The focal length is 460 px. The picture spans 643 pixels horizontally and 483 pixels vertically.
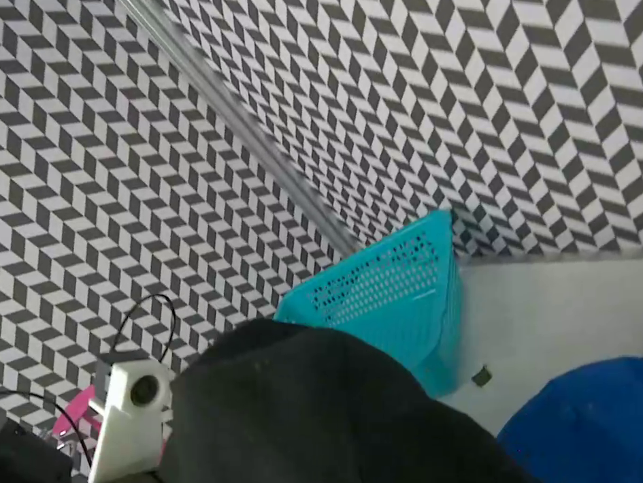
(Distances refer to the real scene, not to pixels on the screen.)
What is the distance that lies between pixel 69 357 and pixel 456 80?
63.3cm

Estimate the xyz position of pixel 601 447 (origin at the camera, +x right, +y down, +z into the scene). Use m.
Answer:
(0.213, 0.147, 0.340)

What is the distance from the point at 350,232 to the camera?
88.4cm

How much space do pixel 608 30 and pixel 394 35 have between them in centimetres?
19.7

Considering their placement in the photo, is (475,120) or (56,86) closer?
(475,120)

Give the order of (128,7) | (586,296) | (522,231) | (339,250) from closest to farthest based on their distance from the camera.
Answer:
(586,296) < (522,231) < (128,7) < (339,250)

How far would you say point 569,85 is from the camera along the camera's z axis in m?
0.450

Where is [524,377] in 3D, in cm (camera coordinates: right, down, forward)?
(22.3, 14.2, 50.1)

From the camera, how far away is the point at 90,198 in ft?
2.270

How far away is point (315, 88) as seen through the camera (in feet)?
2.162

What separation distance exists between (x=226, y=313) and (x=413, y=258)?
13.71 inches

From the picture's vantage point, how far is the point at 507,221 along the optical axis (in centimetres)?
62.3

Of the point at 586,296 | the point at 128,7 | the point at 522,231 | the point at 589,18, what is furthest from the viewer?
the point at 128,7

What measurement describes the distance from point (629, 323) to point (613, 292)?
0.043 metres

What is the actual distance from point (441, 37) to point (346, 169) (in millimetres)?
288

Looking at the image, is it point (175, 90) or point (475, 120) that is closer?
point (475, 120)

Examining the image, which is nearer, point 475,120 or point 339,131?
point 475,120

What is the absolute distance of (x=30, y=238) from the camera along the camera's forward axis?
0.642 meters

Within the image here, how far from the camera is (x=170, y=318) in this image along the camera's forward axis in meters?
0.758

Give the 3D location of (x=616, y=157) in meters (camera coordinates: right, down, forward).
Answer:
(0.284, -0.071, 0.475)

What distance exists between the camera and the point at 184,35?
2.441ft

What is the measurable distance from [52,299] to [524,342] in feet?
2.128

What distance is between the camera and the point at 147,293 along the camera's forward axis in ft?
2.422
